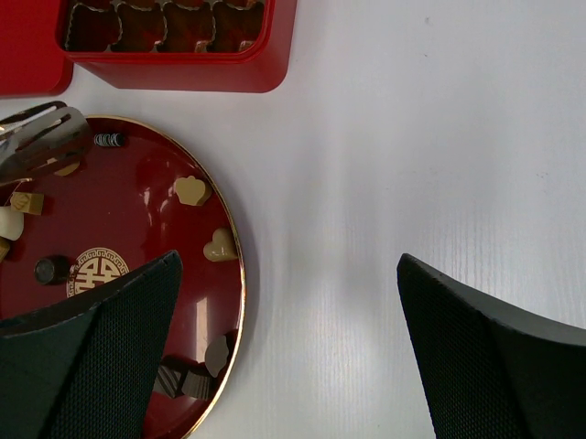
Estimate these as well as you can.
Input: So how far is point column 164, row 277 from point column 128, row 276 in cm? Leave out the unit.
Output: 1.7
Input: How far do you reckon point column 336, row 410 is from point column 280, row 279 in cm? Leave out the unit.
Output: 10.8
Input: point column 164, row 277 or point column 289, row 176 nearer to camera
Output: point column 164, row 277
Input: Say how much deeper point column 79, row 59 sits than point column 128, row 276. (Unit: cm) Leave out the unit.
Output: 17.2
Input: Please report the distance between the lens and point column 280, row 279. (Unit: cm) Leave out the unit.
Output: 28.9
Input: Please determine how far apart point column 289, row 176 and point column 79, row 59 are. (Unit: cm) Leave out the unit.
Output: 19.5
